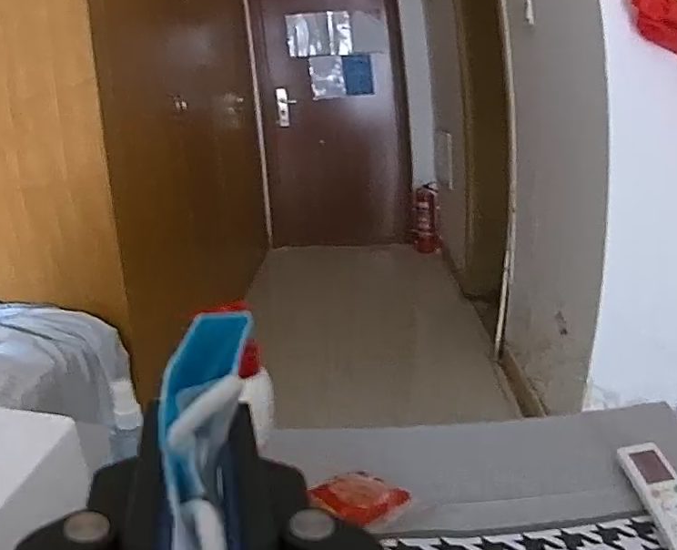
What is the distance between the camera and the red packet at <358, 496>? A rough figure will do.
0.4 meters

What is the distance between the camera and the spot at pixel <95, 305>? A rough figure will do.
1.5 meters

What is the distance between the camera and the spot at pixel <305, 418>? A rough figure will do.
1.9 meters

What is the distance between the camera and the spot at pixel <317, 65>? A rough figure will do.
3.6 meters

